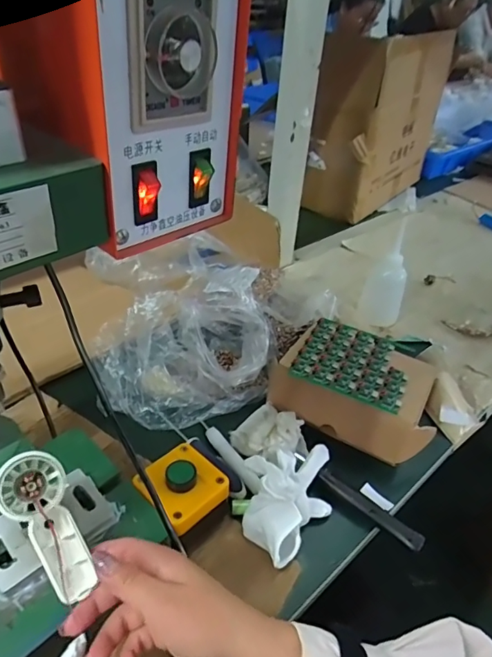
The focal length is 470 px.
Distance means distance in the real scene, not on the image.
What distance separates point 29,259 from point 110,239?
40 mm

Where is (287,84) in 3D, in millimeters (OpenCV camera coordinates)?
(60, -351, 674)

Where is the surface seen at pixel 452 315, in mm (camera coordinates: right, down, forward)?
(330, -22, 748)

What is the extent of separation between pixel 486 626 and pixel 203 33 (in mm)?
1247

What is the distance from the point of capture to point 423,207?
3.715ft

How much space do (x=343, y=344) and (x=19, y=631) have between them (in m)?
0.419

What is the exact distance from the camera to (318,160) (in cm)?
101.4

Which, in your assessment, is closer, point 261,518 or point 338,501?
point 261,518

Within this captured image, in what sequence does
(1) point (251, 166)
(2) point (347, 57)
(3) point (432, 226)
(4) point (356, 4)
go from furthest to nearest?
(4) point (356, 4) > (1) point (251, 166) > (3) point (432, 226) > (2) point (347, 57)

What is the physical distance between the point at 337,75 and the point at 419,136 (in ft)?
1.065

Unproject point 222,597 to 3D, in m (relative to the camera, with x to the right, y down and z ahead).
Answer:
(-0.016, 0.179, 0.312)

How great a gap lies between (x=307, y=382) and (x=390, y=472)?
0.468ft

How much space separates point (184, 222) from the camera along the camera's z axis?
26.3 cm

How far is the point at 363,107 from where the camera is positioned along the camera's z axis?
2.980 ft

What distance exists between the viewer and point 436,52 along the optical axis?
1.012 metres

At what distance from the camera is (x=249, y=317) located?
0.572 metres

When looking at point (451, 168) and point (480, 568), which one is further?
point (451, 168)

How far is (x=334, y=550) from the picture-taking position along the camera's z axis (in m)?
0.455

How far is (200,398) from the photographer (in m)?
0.556

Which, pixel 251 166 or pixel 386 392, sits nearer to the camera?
pixel 386 392

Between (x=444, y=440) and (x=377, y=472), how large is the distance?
103 mm

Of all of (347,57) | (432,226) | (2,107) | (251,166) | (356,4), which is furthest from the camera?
(356,4)

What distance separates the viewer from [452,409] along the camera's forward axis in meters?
0.589
